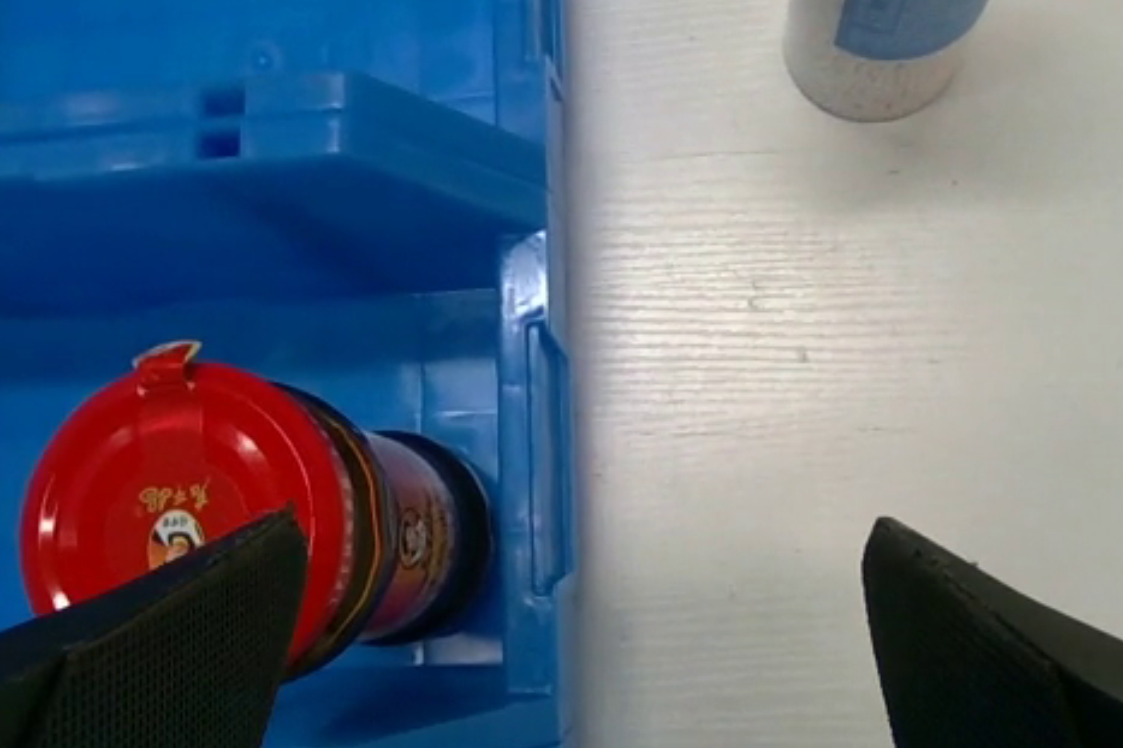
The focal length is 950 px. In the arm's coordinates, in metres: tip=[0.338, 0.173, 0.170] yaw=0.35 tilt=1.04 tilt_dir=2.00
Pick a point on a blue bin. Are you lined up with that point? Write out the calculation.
Blue bin: pixel (222, 95)
Going straight down, the gripper lands at: (667, 558)
Error right in the image ≈ -0.094 m
Error up in the image ≈ 0.104 m
Image right, in the arm's axes = (cos(yaw), sin(yaw)) = (cos(0.35), sin(0.35)) = (0.939, 0.343)
Image up, in the arm's axes = (-sin(yaw), cos(yaw)) = (-0.343, 0.939)
Move = error right × image right + error up × image up = -0.094 × (0.939, 0.343) + 0.104 × (-0.343, 0.939) = (-0.124, 0.065) m
New position = tip + move = (0.338, 0.173) + (-0.124, 0.065) = (0.214, 0.238) m
Length of the move = √((-0.124)² + 0.065²) = 0.140 m
Lined up (within 0.02 m)? 0.140 ≥ 0.02, so no
